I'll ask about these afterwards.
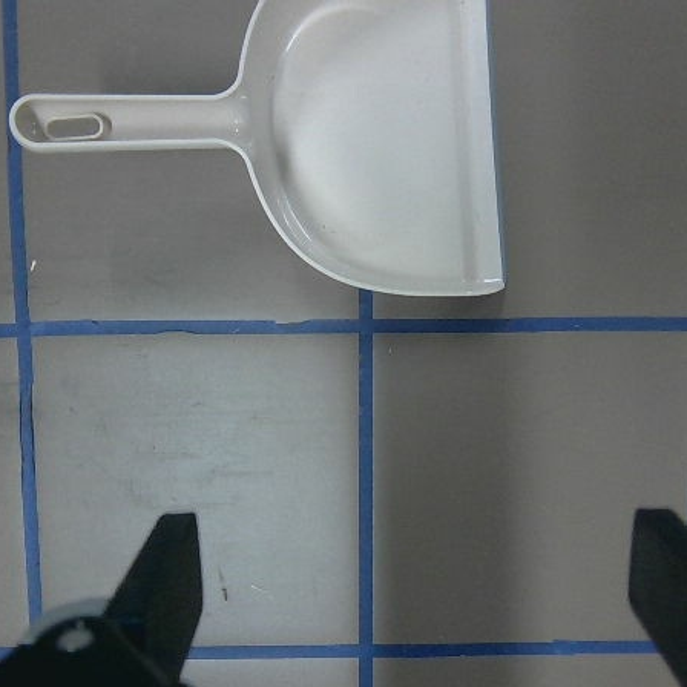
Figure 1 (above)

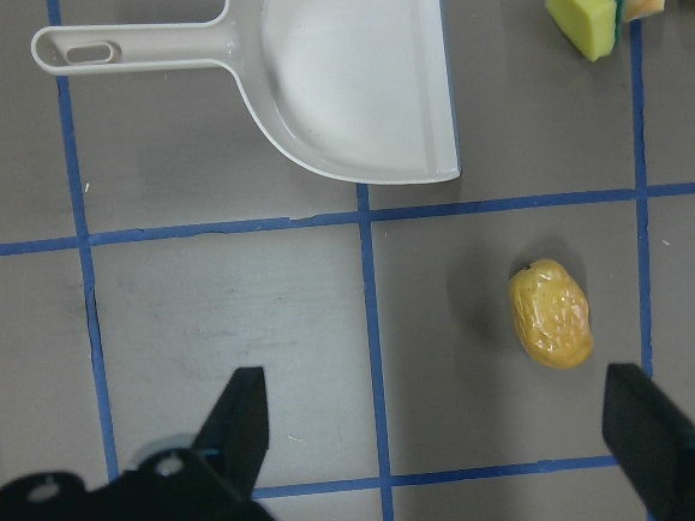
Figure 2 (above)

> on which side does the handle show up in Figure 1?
left
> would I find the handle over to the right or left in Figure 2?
left
